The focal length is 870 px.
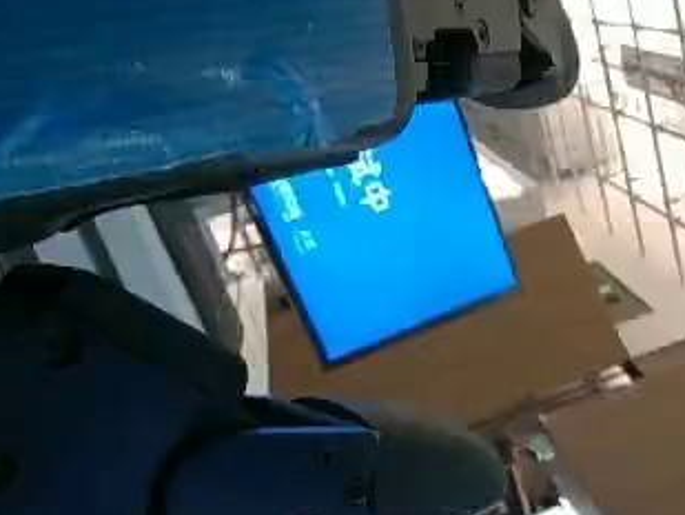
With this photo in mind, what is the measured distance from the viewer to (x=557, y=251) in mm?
4031

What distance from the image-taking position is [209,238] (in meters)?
1.370

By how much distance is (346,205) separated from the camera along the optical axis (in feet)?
4.231

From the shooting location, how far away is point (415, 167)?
1.287 m

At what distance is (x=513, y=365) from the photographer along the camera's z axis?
3.757 m

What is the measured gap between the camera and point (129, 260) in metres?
1.083

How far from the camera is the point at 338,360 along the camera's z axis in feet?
4.460

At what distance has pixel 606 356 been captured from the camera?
12.269 feet

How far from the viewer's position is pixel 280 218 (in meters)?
1.283
